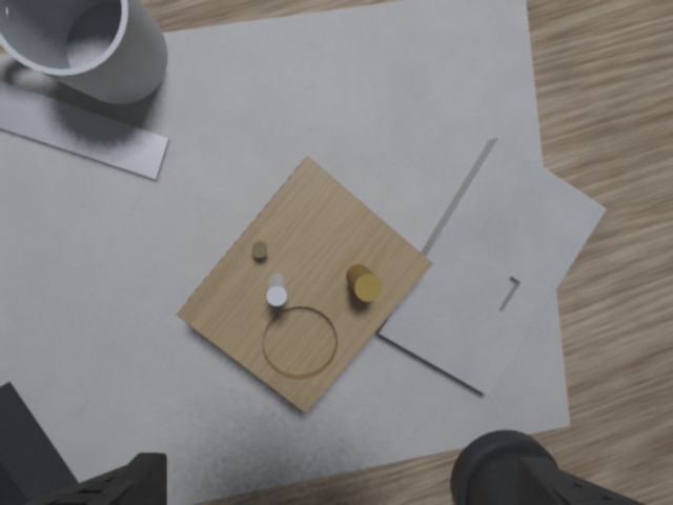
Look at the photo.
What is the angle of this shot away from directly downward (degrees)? Approximately 9°.
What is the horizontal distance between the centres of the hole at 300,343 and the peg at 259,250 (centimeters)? Approximately 7.0 cm.
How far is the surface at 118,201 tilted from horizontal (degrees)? Approximately 0°.
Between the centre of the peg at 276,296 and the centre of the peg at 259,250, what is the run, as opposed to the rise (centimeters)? Approximately 2.5 cm.
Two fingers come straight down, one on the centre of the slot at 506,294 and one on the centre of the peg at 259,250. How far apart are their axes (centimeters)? Approximately 19.3 cm.
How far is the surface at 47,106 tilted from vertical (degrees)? Approximately 90°.
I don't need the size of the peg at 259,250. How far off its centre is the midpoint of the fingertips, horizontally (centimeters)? Approximately 3.4 cm.
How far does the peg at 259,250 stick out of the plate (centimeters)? Approximately 1.6 cm.
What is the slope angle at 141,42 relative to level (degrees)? Approximately 90°.
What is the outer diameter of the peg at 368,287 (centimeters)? Approximately 1.6 cm.
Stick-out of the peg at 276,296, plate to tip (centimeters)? Approximately 4.8 cm.
